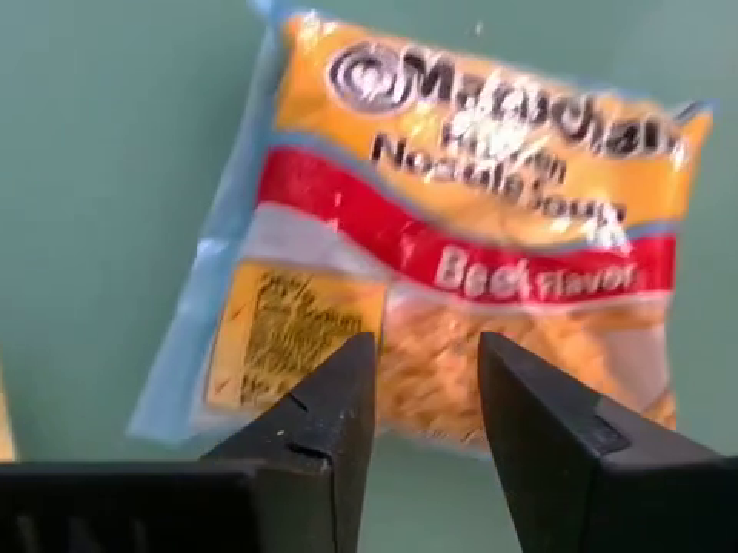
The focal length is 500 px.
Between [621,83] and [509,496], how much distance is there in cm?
14.4

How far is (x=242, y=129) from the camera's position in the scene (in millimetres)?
156

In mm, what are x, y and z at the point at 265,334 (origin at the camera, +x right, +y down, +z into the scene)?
(-24, 14, 121)

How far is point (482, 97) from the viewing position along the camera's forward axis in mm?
129

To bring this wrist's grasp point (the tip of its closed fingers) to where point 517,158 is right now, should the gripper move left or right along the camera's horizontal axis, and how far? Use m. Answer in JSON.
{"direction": "right", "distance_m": 0.022}

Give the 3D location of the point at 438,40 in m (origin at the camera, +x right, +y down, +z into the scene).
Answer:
(0.023, -0.077, 0.164)

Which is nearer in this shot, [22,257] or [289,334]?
[289,334]

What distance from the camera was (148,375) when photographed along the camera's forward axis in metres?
0.152

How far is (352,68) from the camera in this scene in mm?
126

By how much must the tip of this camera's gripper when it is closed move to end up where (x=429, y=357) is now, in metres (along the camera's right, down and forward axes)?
(-0.001, 0.001, 0.013)

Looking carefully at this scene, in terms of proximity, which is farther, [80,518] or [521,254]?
[521,254]

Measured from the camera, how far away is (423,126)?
0.124 metres

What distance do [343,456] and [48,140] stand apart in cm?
14.2

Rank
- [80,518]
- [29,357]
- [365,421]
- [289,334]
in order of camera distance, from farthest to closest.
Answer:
[29,357] → [289,334] → [365,421] → [80,518]

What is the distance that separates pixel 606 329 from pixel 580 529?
0.071 m

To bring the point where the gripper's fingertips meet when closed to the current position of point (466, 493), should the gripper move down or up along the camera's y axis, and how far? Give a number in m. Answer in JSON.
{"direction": "down", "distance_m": 0.049}

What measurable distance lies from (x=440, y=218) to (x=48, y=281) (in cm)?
11.7

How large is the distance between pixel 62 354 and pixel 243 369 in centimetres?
6.7

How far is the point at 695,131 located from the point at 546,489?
112 millimetres

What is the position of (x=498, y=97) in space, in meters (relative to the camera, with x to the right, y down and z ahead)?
(0.034, -0.047, 0.130)

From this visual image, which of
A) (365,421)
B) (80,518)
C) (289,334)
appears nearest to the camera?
(80,518)

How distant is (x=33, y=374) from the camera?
15.0 centimetres

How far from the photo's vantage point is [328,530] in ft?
0.204

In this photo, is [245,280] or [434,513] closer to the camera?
[245,280]

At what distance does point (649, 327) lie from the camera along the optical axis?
121mm

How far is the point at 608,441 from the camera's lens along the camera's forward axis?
0.061m

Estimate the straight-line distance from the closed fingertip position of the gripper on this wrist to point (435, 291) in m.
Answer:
0.020
